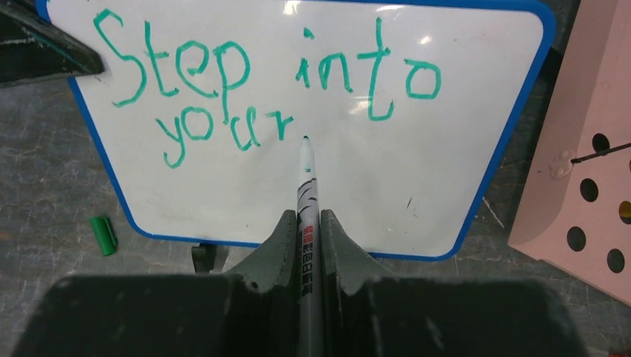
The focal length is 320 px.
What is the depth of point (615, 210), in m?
0.264
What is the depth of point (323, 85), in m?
0.198
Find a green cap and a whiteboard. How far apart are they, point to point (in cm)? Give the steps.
Green cap: at (99, 222), depth ~ 32.1 cm
Whiteboard: at (395, 79), depth ~ 19.2 cm
Gap in the image plane ~ 28.4 cm
Depth gap = 32.1 - 19.2 = 12.9 cm
Total distance = sqrt(gap in the image plane**2 + depth gap**2) = sqrt(28.4**2 + 12.9**2) = 31.2 cm
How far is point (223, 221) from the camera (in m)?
0.277
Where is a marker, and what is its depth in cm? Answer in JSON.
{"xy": [312, 251], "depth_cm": 9.5}
